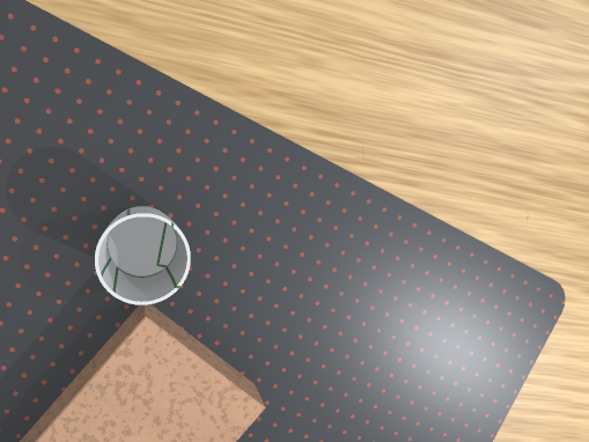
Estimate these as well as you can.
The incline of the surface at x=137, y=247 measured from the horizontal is 0°.
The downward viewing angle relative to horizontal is 71°.
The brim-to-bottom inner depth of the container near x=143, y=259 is 39 mm.
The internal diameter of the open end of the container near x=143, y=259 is 42 mm.
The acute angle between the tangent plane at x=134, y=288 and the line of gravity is 4°.
